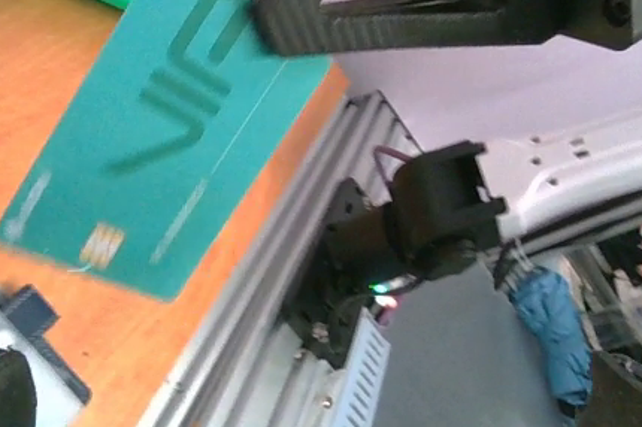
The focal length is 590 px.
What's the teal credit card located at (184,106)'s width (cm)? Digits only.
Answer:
5.2
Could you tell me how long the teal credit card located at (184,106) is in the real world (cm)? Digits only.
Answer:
8.1
